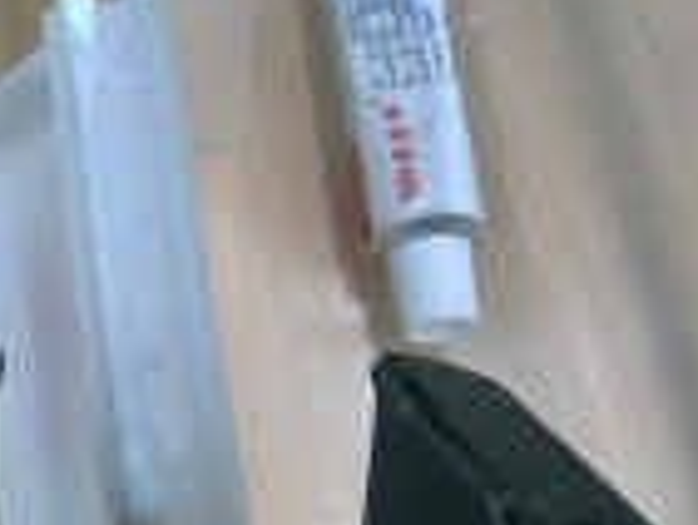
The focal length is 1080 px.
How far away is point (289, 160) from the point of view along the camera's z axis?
22.5cm

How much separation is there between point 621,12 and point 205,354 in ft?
0.55

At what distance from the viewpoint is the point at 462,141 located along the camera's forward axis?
0.684 ft

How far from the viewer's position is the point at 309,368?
0.21 m

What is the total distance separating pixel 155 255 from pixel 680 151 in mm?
153

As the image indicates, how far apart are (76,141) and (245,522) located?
0.141 feet

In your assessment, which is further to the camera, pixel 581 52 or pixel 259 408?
pixel 581 52

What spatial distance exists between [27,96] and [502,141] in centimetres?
11.7

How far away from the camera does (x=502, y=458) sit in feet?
0.27

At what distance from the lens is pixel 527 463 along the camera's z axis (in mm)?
83

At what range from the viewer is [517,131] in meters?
0.23

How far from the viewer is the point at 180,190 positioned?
0.11 meters

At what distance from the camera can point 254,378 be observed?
207 mm

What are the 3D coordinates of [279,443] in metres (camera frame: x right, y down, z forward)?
(-0.013, 0.034, 0.203)

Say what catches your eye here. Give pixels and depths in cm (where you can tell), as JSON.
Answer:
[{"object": "tube", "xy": [383, 52], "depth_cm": 21.6}, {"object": "box latch", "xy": [37, 309]}]

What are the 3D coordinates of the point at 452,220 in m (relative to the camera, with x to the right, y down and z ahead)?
(0.017, -0.007, 0.201)

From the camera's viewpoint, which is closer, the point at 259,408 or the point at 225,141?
the point at 259,408
